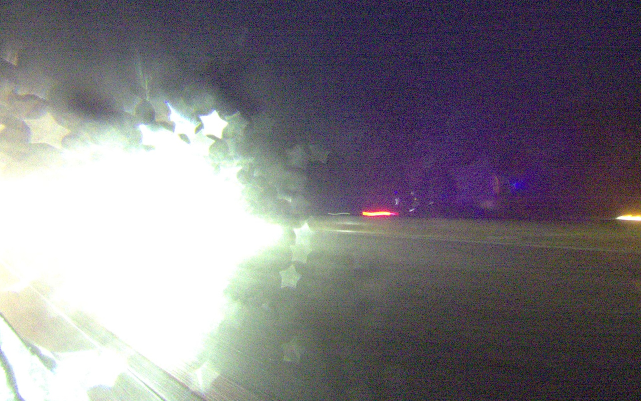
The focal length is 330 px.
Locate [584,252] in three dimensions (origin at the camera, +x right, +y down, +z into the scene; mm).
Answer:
(8017, 1532, 9927)

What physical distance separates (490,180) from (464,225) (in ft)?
208

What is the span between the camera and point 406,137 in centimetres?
6933

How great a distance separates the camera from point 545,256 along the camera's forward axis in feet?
28.0

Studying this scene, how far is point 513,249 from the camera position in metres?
10.00

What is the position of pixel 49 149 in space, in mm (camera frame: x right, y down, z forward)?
(-2837, -515, 3552)

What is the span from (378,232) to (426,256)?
671 cm

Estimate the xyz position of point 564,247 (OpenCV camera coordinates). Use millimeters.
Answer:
(7398, 1393, 9914)

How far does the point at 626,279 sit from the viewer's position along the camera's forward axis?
6.08m

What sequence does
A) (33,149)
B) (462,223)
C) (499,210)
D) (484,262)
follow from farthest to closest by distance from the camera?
1. (462,223)
2. (499,210)
3. (484,262)
4. (33,149)

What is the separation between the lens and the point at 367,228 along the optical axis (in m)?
16.1

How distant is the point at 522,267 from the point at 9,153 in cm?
896

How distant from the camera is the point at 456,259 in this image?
27.8ft

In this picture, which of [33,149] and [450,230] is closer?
[33,149]

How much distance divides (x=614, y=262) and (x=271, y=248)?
8980 millimetres

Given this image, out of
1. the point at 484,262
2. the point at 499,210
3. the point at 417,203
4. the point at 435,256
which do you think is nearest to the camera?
the point at 484,262

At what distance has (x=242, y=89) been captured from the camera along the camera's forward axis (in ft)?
3.96

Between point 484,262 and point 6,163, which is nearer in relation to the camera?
point 6,163

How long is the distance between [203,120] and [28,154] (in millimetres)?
2438

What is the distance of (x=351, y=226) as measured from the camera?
16790 millimetres

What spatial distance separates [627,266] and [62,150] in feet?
33.7

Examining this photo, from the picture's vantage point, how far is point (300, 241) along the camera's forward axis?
12699 mm

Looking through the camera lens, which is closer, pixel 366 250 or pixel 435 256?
pixel 435 256
